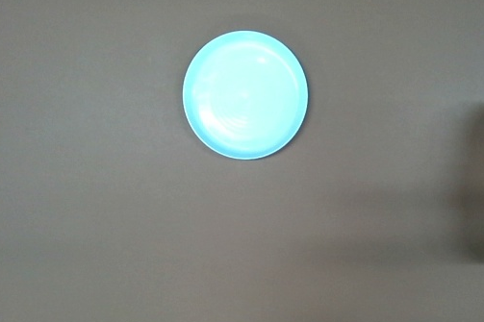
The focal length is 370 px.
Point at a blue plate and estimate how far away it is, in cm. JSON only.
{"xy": [244, 81], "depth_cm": 56.1}
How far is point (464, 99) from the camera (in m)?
0.569
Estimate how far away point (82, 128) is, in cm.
57.7
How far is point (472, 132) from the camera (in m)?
0.576
